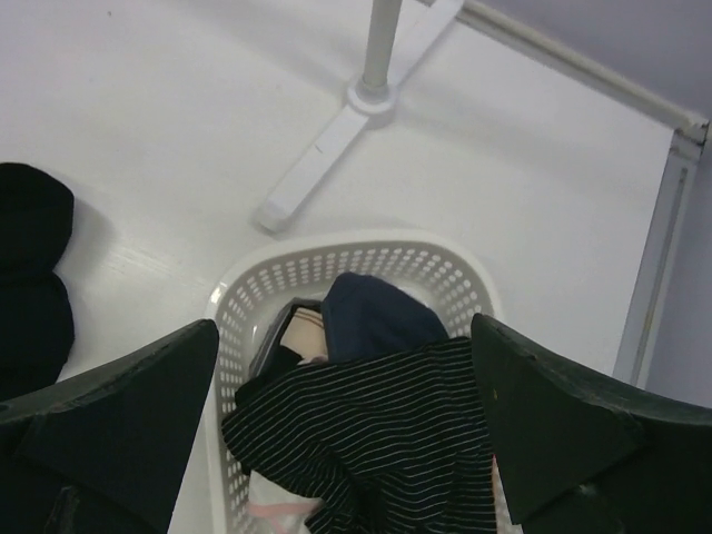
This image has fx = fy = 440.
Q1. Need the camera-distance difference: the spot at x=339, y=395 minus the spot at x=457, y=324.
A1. -124 millimetres.

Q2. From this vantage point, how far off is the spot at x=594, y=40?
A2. It's about 537 millimetres away.

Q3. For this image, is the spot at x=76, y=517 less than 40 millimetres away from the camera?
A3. No.

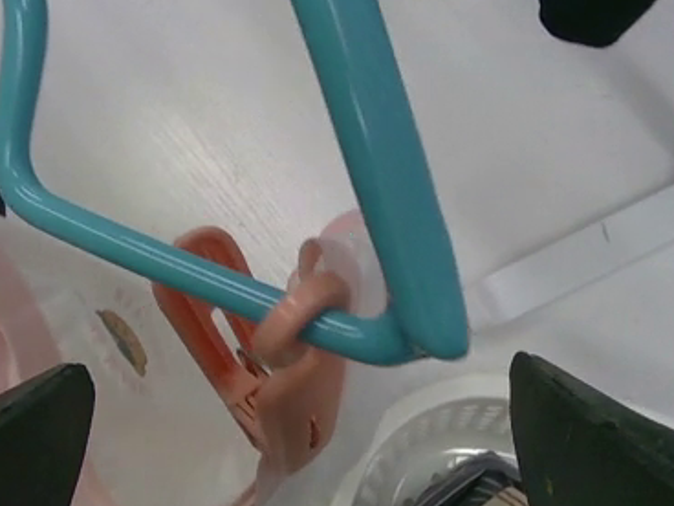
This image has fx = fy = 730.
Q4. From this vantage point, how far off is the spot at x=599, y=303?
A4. It's about 433 millimetres away.

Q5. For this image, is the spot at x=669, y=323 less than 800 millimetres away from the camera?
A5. Yes.

